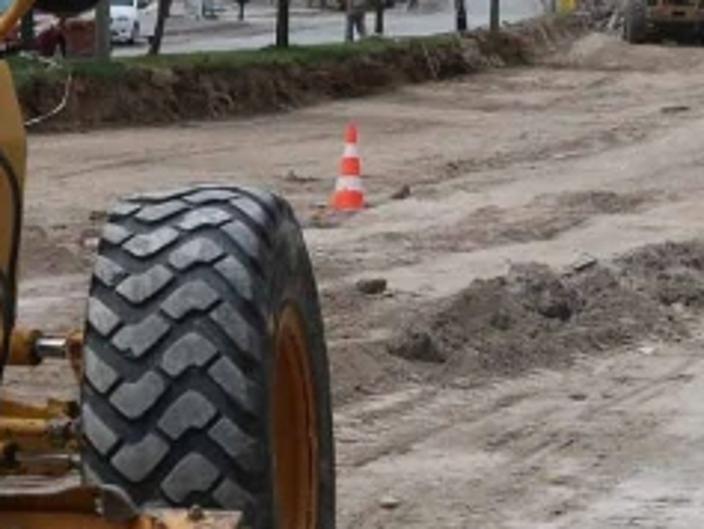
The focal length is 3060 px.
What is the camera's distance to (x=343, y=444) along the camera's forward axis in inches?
500

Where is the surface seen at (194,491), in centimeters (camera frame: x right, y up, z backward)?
(-37, -53, -716)

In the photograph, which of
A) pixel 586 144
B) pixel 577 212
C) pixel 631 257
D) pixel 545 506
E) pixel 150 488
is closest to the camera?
pixel 150 488

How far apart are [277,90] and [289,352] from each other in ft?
107

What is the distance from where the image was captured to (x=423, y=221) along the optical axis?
78.1ft

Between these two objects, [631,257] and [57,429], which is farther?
[631,257]

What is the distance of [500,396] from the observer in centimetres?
1420

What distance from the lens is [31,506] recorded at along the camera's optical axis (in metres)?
5.92

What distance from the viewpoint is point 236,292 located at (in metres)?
7.35

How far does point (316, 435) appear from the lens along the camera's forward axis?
8.13 metres

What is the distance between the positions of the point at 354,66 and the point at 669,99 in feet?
15.5

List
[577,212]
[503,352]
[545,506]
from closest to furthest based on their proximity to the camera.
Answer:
[545,506]
[503,352]
[577,212]

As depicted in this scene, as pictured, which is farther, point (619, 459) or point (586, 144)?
point (586, 144)

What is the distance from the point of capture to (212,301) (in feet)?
23.9

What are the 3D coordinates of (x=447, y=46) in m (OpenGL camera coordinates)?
(1.54, 3.54, -49.79)

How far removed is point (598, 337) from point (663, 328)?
779 mm

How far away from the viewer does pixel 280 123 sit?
3713 centimetres

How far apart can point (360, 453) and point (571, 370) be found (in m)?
2.98

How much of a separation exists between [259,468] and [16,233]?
1.23 metres

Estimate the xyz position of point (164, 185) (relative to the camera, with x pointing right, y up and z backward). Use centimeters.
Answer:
(-164, 69, -2685)

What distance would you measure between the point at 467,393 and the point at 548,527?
11.1 ft

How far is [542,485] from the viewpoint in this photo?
1182 centimetres

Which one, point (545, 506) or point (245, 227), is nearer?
point (245, 227)
